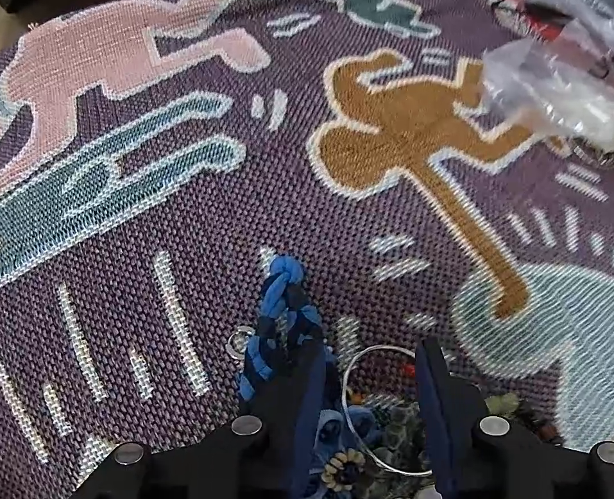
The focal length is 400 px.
Work out how far pixel (601, 157) is from the camera's viewpoint. I need it in inches. No need to be exact.
9
What's the depth of pixel (230, 210) in this frame (inches)? No need to be exact.
7
Give the depth of pixel (71, 99) relative to the camera. I need it in inches. No need to be exact.
8
Estimate how far from the lens pixel (273, 68) is. I need it in inches. No need to be exact.
9
How much distance separates the camera from pixel (598, 256) (inches)? No need to be exact.
7
Check: pixel (92, 290) nearer than 11 in to camera? Answer yes or no.
yes
How far does pixel (71, 99) sit from pixel (230, 210) (inches)? No need to be exact.
6
